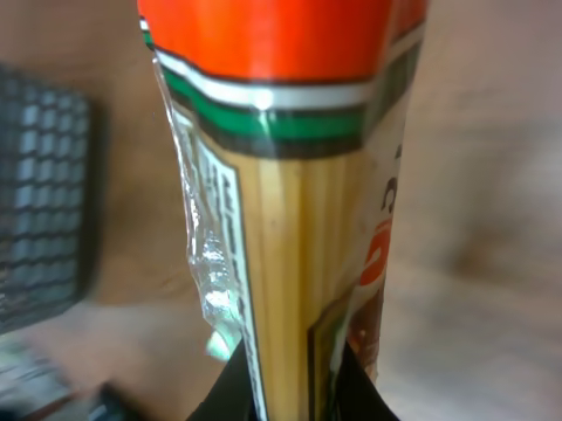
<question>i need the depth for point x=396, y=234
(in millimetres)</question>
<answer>approx. 360 millimetres</answer>
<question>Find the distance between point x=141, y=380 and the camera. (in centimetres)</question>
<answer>approx. 56.0 centimetres</answer>
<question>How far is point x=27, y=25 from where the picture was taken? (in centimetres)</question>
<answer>approx. 79.0 centimetres</answer>
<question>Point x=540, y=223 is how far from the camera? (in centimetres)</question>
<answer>approx. 29.5 centimetres</answer>
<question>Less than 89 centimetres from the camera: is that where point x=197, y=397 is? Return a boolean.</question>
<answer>true</answer>
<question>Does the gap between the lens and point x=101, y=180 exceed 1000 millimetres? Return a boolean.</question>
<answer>false</answer>
